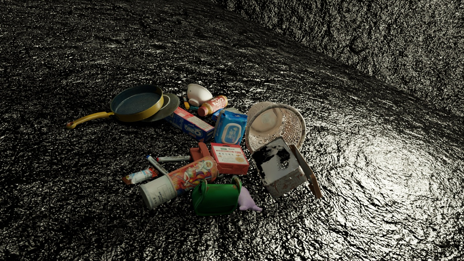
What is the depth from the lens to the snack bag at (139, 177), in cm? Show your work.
Edge pixels: (123, 182), (157, 171)
Physical span across the line of sight ≈ 10.3 cm
Span in pixels = √((157 - 123)² + (182 - 171)²) = 36 px
Focal length ≈ 330 px
Depth = focal length × physical span / span in pixels = 330 × 10.3 / 36 = 94.4 cm
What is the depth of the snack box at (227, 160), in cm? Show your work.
Edge pixels: (214, 159), (247, 159)
Physical span across the line of sight ≈ 11.2 cm
Span in pixels = 247 - 214 = 33 px
Depth = focal length × physical span / span in pixels = 330 × 11.2 / 33 = 112.0 cm
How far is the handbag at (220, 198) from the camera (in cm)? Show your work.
Edge pixels: (191, 194), (239, 194)
Physical span across the line of sight ≈ 13.5 cm
Span in pixels = 239 - 191 = 48 px
Depth = focal length × physical span / span in pixels = 330 × 13.5 / 48 = 92.8 cm
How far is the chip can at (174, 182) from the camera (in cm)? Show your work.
Edge pixels: (142, 198), (216, 164)
Physical span across the line of sight ≈ 22.6 cm
Span in pixels = √((216 - 142)² + (198 - 164)²) = 81 px
Depth = focal length × physical span / span in pixels = 330 × 22.6 / 81 = 92.1 cm
